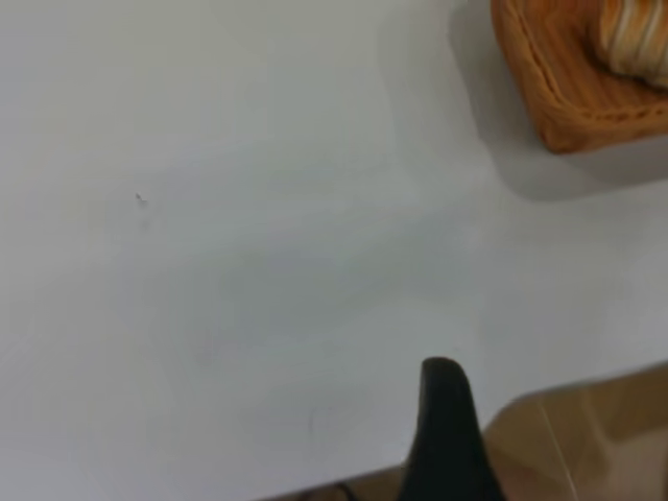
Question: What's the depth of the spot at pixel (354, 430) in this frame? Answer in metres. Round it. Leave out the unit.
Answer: 0.42

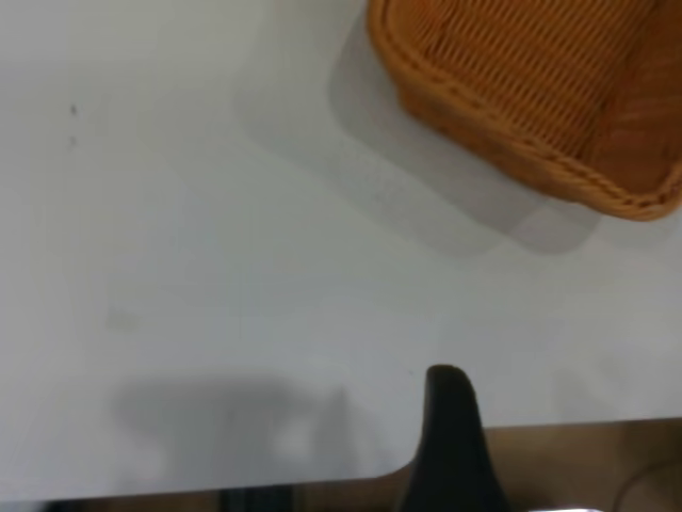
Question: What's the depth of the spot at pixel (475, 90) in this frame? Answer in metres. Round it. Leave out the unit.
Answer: 0.43

